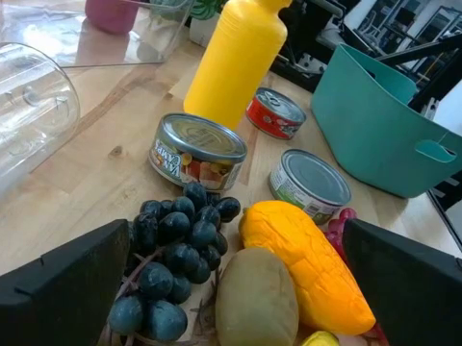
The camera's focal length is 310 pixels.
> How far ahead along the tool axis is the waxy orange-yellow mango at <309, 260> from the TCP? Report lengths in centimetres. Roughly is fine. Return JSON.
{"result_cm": 8}
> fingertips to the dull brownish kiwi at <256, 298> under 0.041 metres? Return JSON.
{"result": false}
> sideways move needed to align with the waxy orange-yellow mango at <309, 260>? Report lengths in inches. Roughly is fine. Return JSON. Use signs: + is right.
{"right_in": 2}
